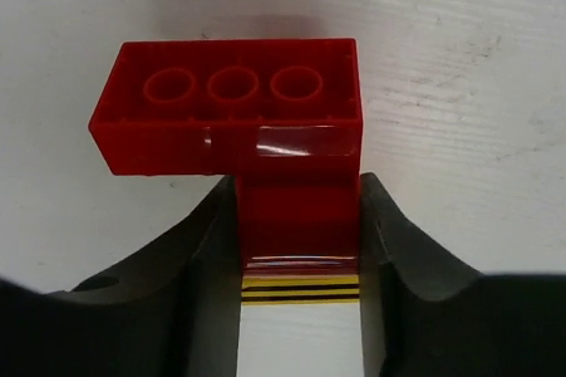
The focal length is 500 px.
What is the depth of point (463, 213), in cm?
20.3
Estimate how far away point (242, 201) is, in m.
0.117
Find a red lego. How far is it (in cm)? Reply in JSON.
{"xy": [265, 112], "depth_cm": 11.6}
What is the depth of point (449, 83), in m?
0.173
